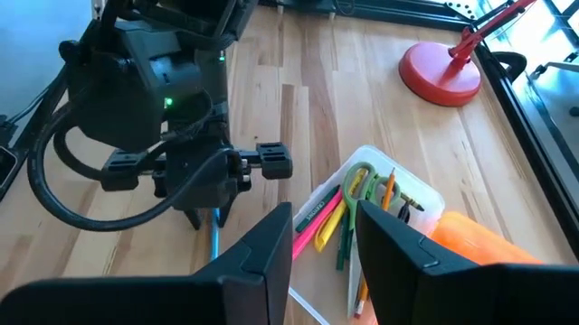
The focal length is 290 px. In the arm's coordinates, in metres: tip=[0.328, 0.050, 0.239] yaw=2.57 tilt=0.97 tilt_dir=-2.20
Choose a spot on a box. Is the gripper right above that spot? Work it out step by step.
Box: pixel (318, 283)
Going straight down, the gripper lands at: (283, 310)
Offset right in the image ~ 0.038 m
Offset up in the image ~ 0.028 m
Image right, in the arm's axes = (cos(yaw), sin(yaw)) = (cos(2.57), sin(2.57)) = (-0.841, 0.541)
Image up, in the arm's axes = (-sin(yaw), cos(yaw)) = (-0.541, -0.841)
Move = offset right * image right + offset up * image up = 0.038 * (-0.841, 0.541) + 0.028 * (-0.541, -0.841) = (-0.047, -0.003) m
Goal = tip + move = (0.328, 0.050) + (-0.047, -0.003) = (0.281, 0.047) m
Length of the move = sqrt((-0.047)**2 + (-0.003)**2) = 0.047 m
Lined up (within 0.02 m)? 0.047 >= 0.02, so no
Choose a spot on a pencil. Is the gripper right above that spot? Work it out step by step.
Pencil: pixel (391, 179)
Going straight down, the gripper lands at: (283, 310)
Offset right in the image ~ 0.133 m
Offset up in the image ~ 0.153 m
Image right, in the arm's axes = (cos(yaw), sin(yaw)) = (cos(2.57), sin(2.57)) = (-0.841, 0.541)
Image up, in the arm's axes = (-sin(yaw), cos(yaw)) = (-0.541, -0.841)
Move = offset right * image right + offset up * image up = 0.133 * (-0.841, 0.541) + 0.153 * (-0.541, -0.841) = (-0.195, -0.057) m
Goal = tip + move = (0.328, 0.050) + (-0.195, -0.057) = (0.133, -0.007) m
Length of the move = sqrt((-0.195)**2 + (-0.057)**2) = 0.203 m
Lined up (within 0.02 m)? 0.203 >= 0.02, so no
